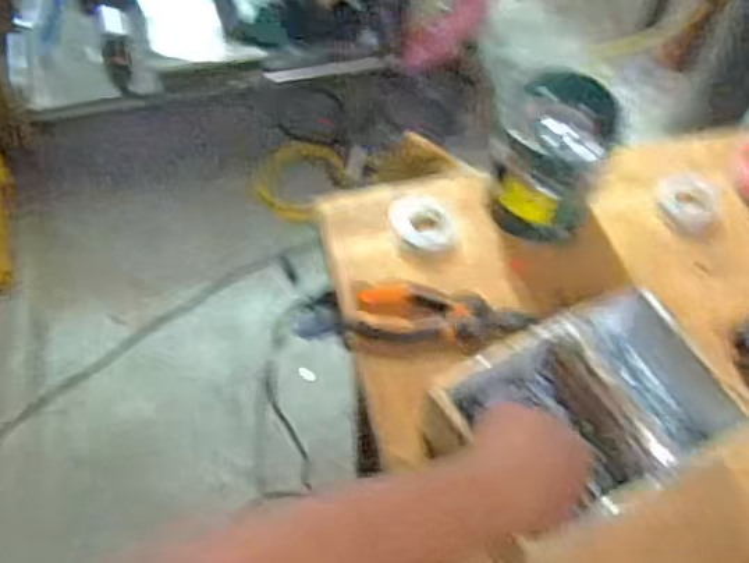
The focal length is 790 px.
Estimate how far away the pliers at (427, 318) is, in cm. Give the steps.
Opposite edges: (342, 317), (530, 324)
Physical span across the line of sight ≈ 17.4 cm
Span in pixels = √((530 − 342)² + (324 − 317)²) = 188 px
Depth = focal length × physical span / span in pixels = 790 × 17.4 / 188 = 73.1 cm
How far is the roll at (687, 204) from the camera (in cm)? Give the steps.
Opposite edges: (656, 204), (719, 204)
Physical span across the line of sight ≈ 6.6 cm
Span in pixels = 719 − 656 = 63 px
Depth = focal length × physical span / span in pixels = 790 × 6.6 / 63 = 82.8 cm
